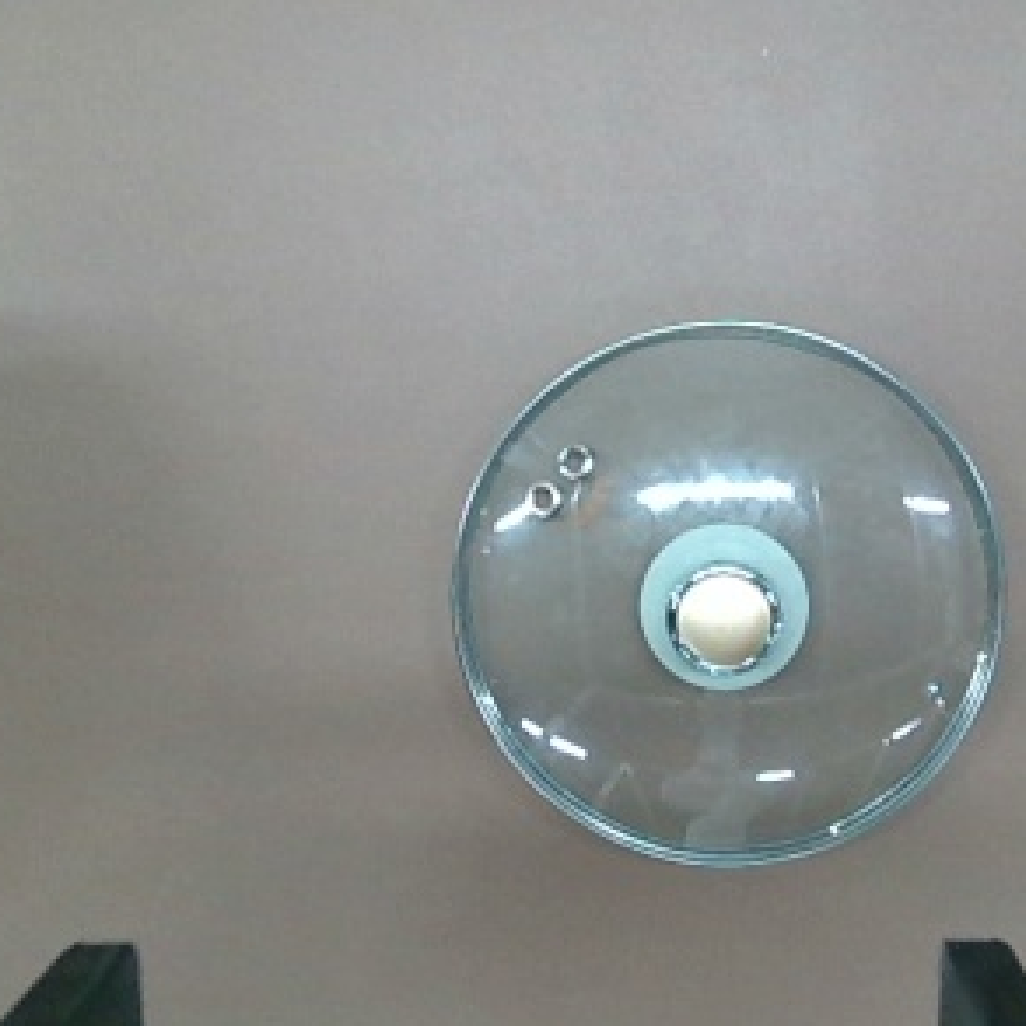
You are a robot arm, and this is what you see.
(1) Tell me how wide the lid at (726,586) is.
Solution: about 240 mm
